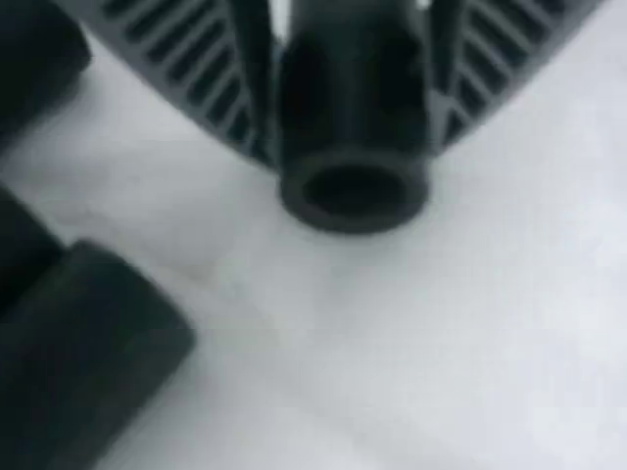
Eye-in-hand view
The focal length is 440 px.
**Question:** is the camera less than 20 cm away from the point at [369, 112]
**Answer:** Yes

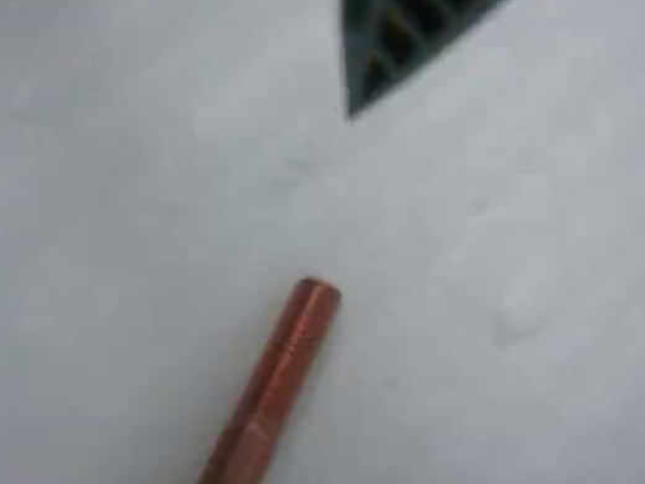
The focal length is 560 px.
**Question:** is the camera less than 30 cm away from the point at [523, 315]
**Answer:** Yes

